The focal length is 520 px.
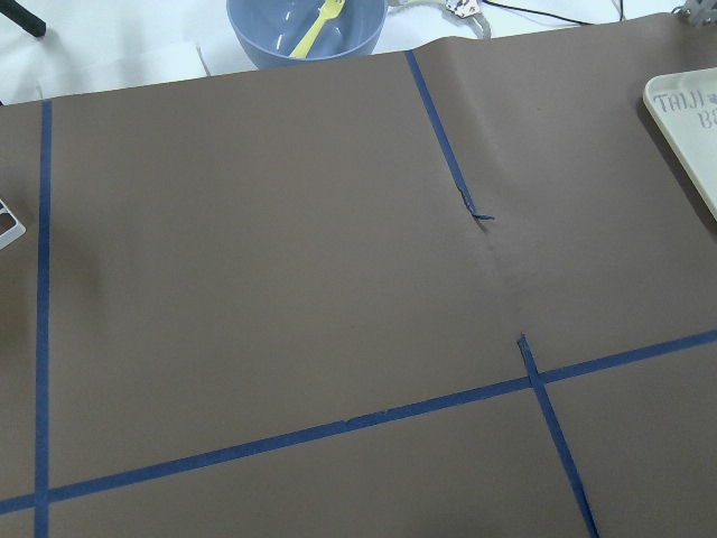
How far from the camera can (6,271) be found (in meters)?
0.463

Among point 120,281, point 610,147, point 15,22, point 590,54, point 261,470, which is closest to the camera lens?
point 261,470

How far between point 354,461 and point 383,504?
39mm

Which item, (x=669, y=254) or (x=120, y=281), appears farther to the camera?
(x=669, y=254)

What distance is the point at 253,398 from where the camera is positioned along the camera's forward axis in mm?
427

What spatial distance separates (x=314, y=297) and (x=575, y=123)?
0.349 meters

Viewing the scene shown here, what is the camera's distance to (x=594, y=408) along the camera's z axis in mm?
438

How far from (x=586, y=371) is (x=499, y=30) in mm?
539

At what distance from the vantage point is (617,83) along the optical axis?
60.0 centimetres

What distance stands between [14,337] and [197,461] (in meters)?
0.192

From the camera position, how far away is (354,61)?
1.937 feet

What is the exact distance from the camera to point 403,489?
1.323ft

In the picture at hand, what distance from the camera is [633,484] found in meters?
0.413

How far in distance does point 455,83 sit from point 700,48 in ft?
1.041

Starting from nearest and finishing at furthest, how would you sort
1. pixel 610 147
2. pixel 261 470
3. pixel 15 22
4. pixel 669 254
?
pixel 261 470 < pixel 669 254 < pixel 610 147 < pixel 15 22

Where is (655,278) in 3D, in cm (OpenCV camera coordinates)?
(28.2, 0.6, 49.4)

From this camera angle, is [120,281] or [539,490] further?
[120,281]

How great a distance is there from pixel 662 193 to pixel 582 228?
0.340 feet

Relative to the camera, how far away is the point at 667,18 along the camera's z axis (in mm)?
649

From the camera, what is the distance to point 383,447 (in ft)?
1.365

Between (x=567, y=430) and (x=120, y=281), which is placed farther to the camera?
(x=120, y=281)

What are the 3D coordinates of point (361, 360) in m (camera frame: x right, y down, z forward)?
(0.002, 0.076, 0.446)

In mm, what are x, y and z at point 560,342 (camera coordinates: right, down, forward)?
(179, 62, 462)
